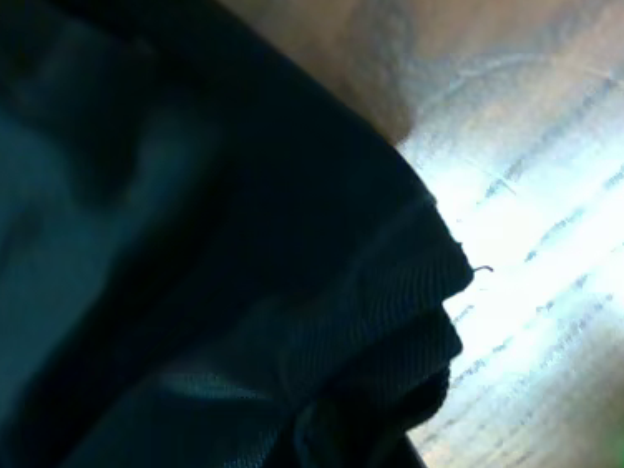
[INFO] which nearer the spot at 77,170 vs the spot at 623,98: the spot at 623,98
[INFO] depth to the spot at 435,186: 14 cm
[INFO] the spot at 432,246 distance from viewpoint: 13 cm
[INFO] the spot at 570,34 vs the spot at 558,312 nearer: the spot at 570,34
